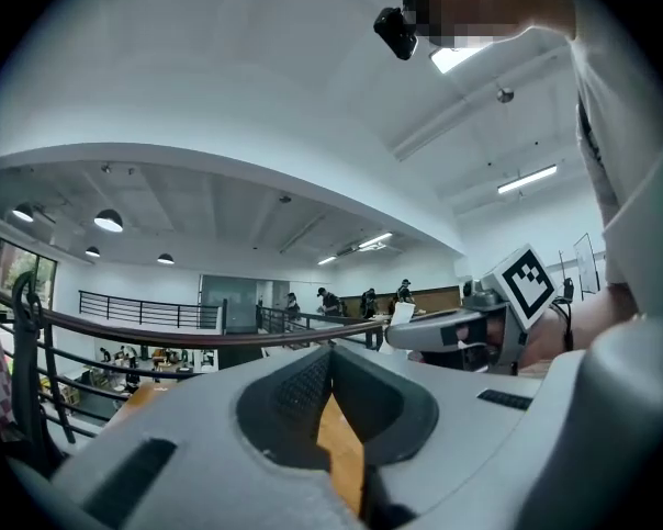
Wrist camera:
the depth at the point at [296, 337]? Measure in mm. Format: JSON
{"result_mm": 1049}
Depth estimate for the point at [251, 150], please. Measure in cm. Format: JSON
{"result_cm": 108.2}
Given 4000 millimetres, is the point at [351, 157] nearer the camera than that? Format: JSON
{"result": true}
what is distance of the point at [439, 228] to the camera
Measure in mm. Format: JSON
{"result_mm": 2865}
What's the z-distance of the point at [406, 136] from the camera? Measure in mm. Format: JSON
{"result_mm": 2199}
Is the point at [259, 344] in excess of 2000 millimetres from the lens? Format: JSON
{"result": false}
